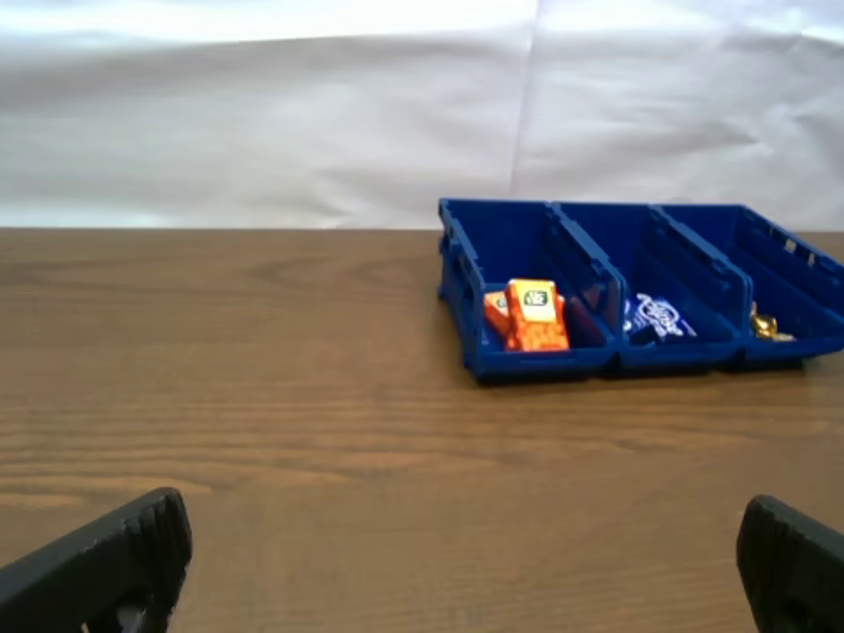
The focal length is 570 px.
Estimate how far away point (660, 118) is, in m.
0.61
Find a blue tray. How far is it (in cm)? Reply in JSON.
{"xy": [704, 255], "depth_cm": 44.1}
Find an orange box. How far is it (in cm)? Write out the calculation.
Pixel: (537, 305)
Endpoints: (510, 317), (563, 313)
Apparent size = sqrt((563 - 510)^2 + (317 - 313)^2) = 53 px
True size: about 3.9 cm
Distance = focal length * true size / apparent size = 570 * 3.9 / 53 = 41.9 cm
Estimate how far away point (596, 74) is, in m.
0.57
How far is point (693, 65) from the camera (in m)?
0.59
